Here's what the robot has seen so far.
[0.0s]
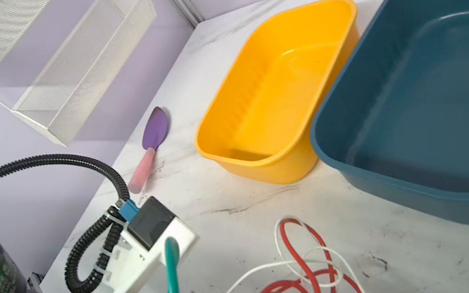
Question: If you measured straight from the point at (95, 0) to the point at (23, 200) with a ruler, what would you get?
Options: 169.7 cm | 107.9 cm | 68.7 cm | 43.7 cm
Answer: 43.7 cm

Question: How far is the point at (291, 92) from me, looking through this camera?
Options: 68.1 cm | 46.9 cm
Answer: 46.9 cm

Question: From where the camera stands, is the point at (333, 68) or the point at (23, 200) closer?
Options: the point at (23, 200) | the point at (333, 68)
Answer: the point at (333, 68)

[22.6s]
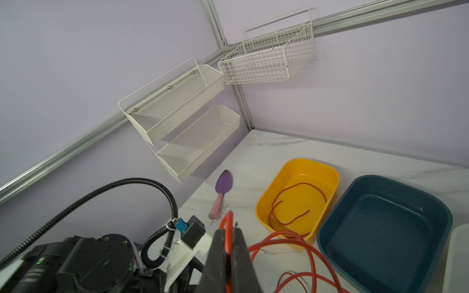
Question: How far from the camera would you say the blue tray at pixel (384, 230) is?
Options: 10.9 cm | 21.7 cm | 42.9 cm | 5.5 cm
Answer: 42.9 cm

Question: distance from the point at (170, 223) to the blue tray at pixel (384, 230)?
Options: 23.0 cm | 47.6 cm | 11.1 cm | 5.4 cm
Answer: 47.6 cm

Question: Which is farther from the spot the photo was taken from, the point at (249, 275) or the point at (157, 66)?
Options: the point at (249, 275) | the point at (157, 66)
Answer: the point at (157, 66)

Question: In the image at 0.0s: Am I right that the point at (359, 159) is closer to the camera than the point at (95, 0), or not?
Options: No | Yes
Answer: Yes

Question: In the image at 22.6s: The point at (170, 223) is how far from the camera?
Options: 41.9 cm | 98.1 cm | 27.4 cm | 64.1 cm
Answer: 27.4 cm

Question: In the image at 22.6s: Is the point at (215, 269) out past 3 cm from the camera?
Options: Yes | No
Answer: Yes

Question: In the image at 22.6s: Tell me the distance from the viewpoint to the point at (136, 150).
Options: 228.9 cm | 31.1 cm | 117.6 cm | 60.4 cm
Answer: 60.4 cm

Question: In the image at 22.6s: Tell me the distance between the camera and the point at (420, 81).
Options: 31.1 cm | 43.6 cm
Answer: 43.6 cm

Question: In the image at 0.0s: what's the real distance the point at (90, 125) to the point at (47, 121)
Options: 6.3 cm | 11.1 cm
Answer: 11.1 cm

